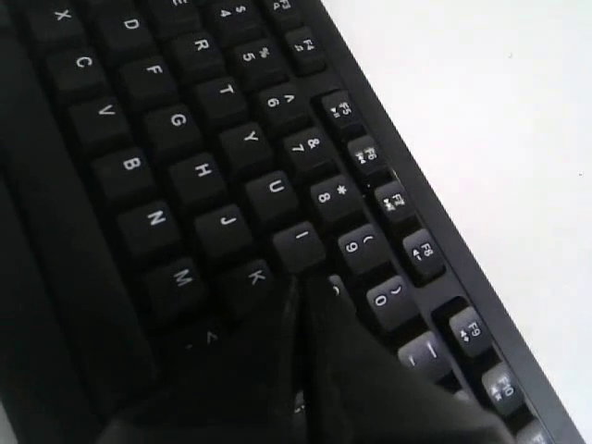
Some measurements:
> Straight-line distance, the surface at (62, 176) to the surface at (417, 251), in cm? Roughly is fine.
11 centimeters
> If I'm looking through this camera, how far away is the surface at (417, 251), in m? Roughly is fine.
0.15 meters
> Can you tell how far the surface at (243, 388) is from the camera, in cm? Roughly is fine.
6 centimeters
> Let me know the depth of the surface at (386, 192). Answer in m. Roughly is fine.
0.16 meters
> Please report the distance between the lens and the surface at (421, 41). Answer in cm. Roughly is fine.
22 centimeters
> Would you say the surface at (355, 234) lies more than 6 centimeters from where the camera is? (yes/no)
yes
